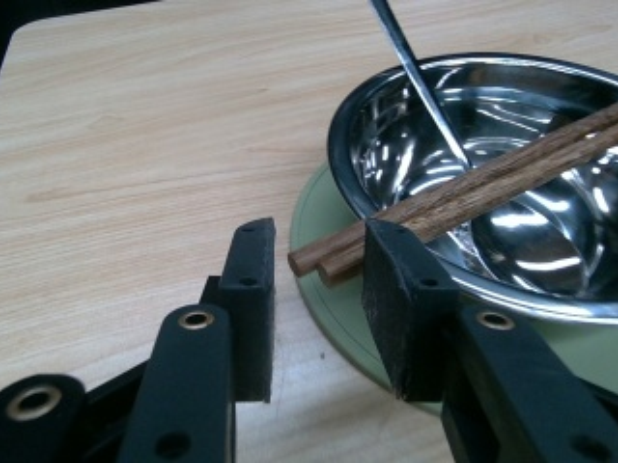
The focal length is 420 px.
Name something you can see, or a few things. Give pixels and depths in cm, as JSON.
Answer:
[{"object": "chopsticks", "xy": [489, 178], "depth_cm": 13.6}, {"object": "spoon handle", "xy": [414, 72], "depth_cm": 18.2}]

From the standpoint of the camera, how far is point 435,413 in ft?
0.459

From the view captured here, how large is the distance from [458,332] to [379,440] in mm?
82

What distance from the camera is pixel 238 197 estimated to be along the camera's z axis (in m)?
0.206

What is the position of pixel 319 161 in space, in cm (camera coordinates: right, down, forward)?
(0.5, -3.8, 22.5)

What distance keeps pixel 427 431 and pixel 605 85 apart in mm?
151

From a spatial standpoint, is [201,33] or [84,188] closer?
[84,188]

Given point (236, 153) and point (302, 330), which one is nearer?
point (302, 330)

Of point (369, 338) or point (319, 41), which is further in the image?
point (319, 41)

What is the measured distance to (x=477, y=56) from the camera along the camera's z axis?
0.189m

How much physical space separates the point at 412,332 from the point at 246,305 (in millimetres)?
30

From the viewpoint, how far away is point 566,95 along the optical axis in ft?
0.600

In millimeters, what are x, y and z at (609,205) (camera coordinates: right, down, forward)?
(115, -10, 169)

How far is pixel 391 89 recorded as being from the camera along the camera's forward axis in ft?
0.586

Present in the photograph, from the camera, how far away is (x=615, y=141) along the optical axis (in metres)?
0.157

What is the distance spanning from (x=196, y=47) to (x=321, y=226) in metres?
0.203

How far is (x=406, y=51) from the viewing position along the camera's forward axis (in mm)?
183

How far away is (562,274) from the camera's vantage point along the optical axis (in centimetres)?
16.1
